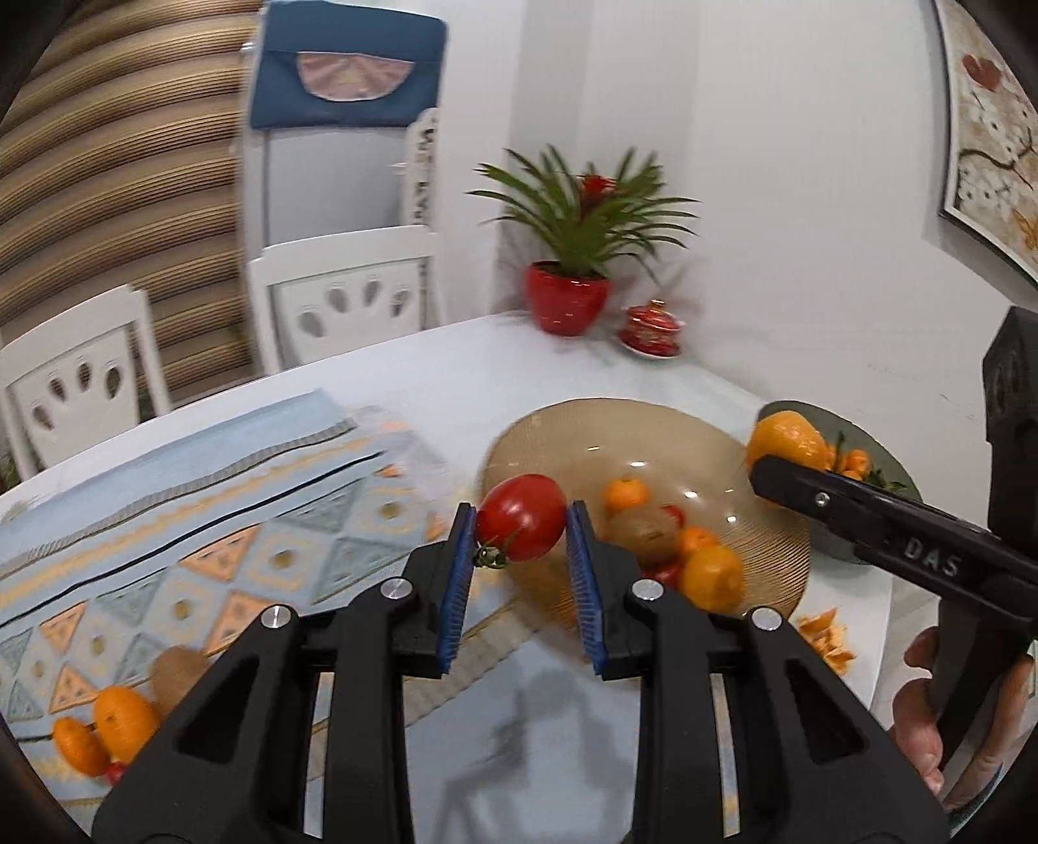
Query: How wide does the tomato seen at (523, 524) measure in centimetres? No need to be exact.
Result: 3 cm
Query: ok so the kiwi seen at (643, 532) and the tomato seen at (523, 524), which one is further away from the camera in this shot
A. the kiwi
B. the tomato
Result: A
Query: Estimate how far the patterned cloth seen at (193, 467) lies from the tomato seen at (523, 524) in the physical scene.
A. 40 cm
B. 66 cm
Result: A
